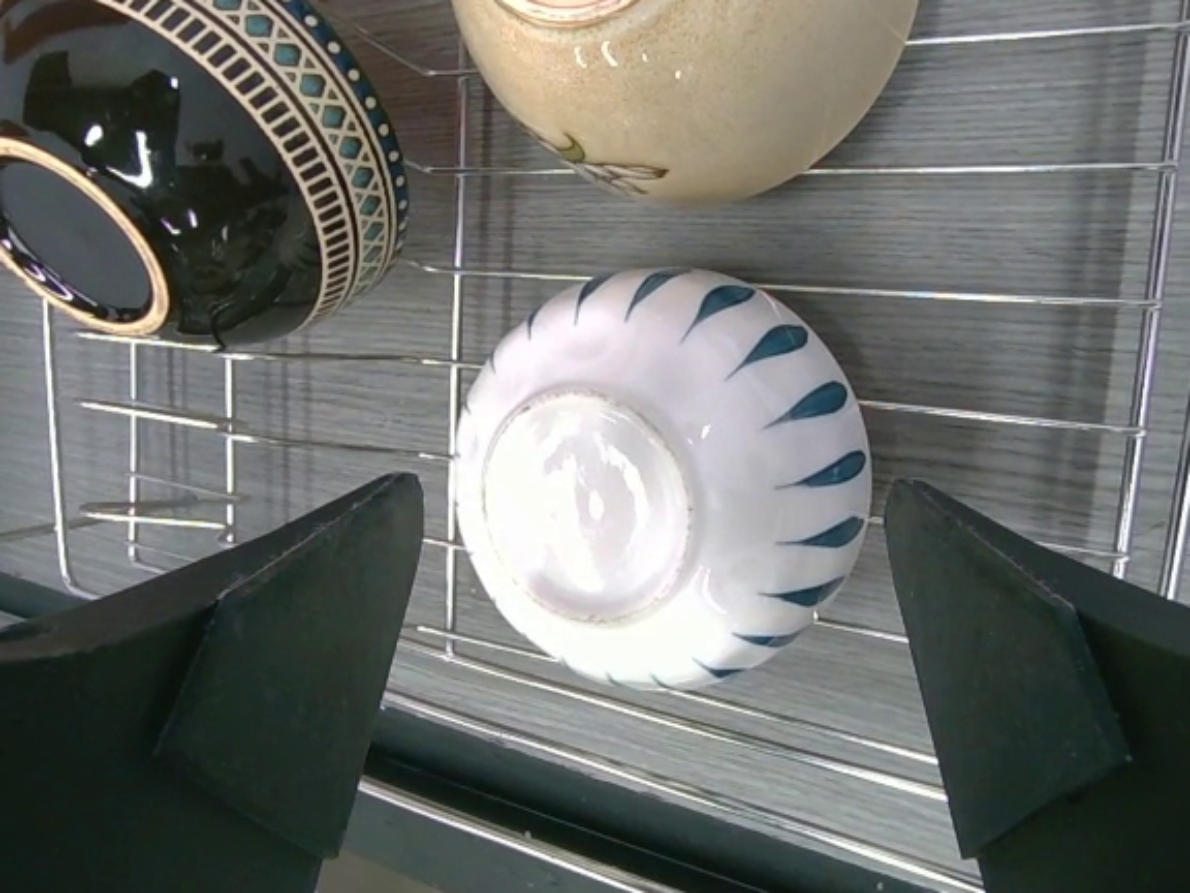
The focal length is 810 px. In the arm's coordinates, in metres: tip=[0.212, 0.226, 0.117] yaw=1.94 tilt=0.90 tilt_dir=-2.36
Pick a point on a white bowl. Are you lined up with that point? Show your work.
White bowl: pixel (662, 474)
Where the gripper would land if it went straight down: (707, 476)
Gap right in the image ≈ -0.009 m
Gap up in the image ≈ 0.000 m
Image right, in the arm's axes = (cos(yaw), sin(yaw)) = (cos(1.94), sin(1.94)) = (-0.361, 0.933)
Image up, in the arm's axes = (-sin(yaw), cos(yaw)) = (-0.933, -0.361)
Move = gap right · image right + gap up · image up = -0.009 · (-0.361, 0.933) + 0.000 · (-0.933, -0.361) = (0.003, -0.008) m
Target = tip + move = (0.212, 0.226) + (0.003, -0.008) = (0.215, 0.218) m
Length of the move = √(0.003² + (-0.008)²) = 0.009 m
Lined up (within 0.02 m)? 0.009 < 0.02, so yes
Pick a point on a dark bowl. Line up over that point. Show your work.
Dark bowl: pixel (189, 154)
Where the gripper would land if it went straight down: (707, 476)
Gap right in the image ≈ -0.110 m
Gap up in the image ≈ 0.070 m
Image right, in the arm's axes = (cos(yaw), sin(yaw)) = (cos(1.94), sin(1.94)) = (-0.361, 0.933)
Image up, in the arm's axes = (-sin(yaw), cos(yaw)) = (-0.933, -0.361)
Move = gap right · image right + gap up · image up = -0.110 · (-0.361, 0.933) + 0.070 · (-0.933, -0.361) = (-0.026, -0.128) m
Target = tip + move = (0.212, 0.226) + (-0.026, -0.128) = (0.186, 0.098) m
Length of the move = √((-0.026)² + (-0.128)²) = 0.131 m
Already lined up (within 0.02 m)? 0.131 ≥ 0.02, so no
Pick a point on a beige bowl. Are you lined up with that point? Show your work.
Beige bowl: pixel (682, 29)
Where the gripper would land if it went straight down: (707, 476)
Gap right in the image ≈ -0.002 m
Gap up in the image ≈ 0.091 m
Image right, in the arm's axes = (cos(yaw), sin(yaw)) = (cos(1.94), sin(1.94)) = (-0.361, 0.933)
Image up, in the arm's axes = (-sin(yaw), cos(yaw)) = (-0.933, -0.361)
Move = gap right · image right + gap up · image up = -0.002 · (-0.361, 0.933) + 0.091 · (-0.933, -0.361) = (-0.084, -0.035) m
Target = tip + move = (0.212, 0.226) + (-0.084, -0.035) = (0.128, 0.191) m
Length of the move = √((-0.084)² + (-0.035)²) = 0.091 m
Lined up (within 0.02 m)? 0.091 ≥ 0.02, so no
